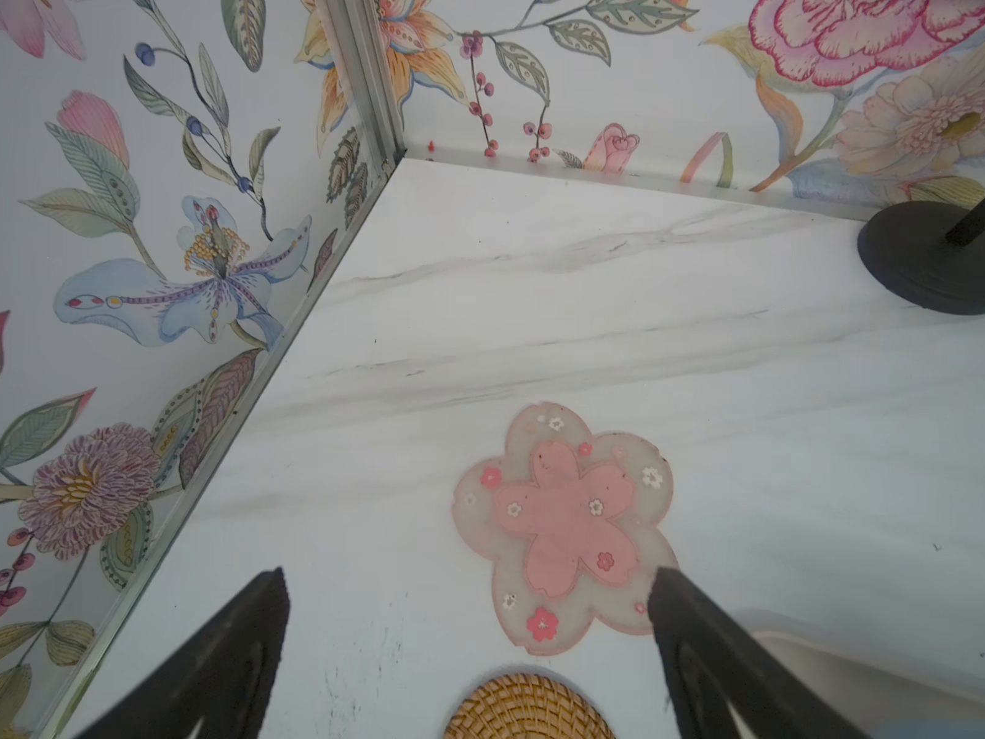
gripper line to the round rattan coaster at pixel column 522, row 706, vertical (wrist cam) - 18.3 centimetres down.
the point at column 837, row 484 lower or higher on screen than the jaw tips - Higher.
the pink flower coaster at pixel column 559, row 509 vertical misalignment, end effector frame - 13.0 centimetres down.
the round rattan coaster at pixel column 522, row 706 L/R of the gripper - Right.
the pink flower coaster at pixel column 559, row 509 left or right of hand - Right.
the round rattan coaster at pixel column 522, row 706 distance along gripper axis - 6.6 centimetres.
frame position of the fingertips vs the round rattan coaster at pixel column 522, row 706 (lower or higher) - Higher.
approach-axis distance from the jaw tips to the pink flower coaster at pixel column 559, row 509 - 15.3 centimetres.
